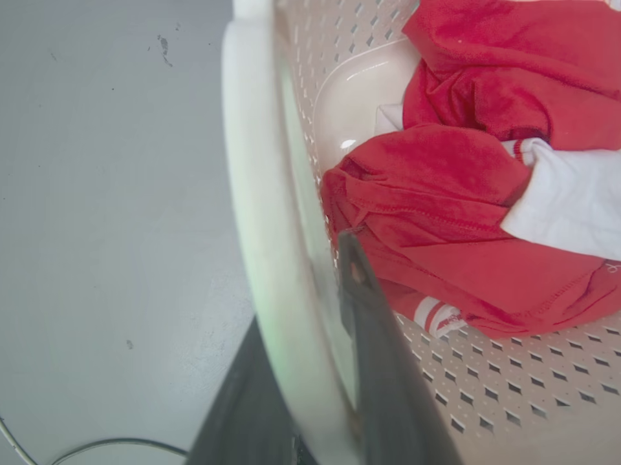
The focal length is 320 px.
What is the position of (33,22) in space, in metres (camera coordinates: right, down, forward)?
(-0.383, -0.290, 0.430)

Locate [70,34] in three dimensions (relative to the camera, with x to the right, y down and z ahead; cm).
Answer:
(-32.7, -27.0, 43.0)

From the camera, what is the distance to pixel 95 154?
1.468 ft

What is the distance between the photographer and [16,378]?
1.584 feet

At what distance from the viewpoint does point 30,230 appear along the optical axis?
464mm

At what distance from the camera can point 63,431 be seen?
0.486 meters

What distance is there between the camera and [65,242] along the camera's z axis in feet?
1.522

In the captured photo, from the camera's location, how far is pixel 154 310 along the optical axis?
1.529 ft

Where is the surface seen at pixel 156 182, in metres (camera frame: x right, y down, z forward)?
(-0.211, -0.070, 0.447)

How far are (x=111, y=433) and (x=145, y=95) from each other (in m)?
0.489

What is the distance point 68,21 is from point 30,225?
0.287 metres

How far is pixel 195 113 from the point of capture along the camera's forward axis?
43.5 cm

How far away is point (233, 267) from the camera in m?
0.452

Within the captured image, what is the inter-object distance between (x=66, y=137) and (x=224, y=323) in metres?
0.337

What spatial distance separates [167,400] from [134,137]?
373mm

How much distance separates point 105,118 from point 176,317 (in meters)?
0.291

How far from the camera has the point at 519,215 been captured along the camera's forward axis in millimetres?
182

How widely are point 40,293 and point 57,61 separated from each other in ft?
1.077
